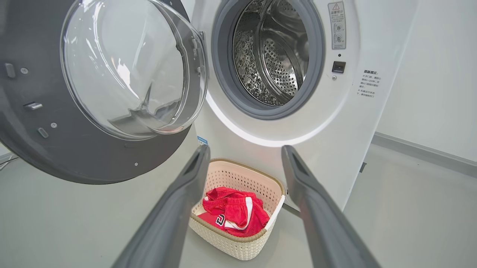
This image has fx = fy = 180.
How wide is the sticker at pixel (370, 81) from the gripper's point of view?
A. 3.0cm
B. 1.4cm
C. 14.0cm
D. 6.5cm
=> A. 3.0cm
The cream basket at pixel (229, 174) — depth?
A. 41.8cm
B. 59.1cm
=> B. 59.1cm
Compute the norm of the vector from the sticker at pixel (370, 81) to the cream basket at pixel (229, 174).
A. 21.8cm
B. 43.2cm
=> B. 43.2cm
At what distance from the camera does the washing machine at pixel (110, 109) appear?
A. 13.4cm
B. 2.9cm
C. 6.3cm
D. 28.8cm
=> D. 28.8cm
